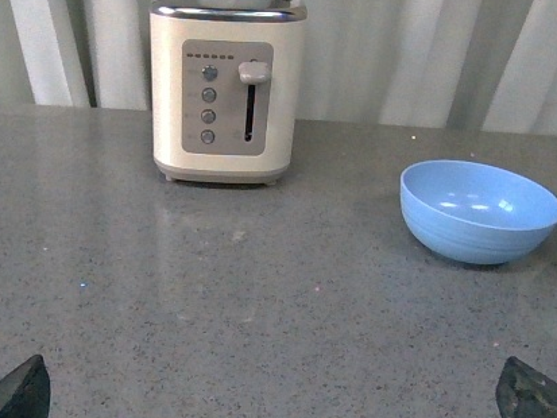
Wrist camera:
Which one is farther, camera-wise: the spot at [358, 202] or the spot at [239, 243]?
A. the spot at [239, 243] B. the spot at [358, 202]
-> B
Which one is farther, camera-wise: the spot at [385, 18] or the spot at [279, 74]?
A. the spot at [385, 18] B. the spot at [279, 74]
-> A
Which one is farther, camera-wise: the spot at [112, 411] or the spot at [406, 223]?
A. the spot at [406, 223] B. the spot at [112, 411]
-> A
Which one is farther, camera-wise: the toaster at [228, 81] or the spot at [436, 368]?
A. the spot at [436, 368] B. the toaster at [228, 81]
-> B
